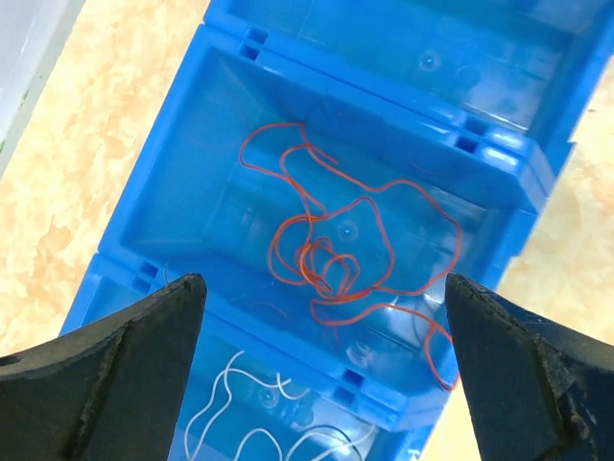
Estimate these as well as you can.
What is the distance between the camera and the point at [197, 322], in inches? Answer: 5.7 in
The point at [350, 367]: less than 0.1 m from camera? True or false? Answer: false
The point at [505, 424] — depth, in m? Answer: 0.098 m
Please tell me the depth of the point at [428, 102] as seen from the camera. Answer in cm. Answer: 22.3 cm
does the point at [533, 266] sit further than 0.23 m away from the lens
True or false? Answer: true
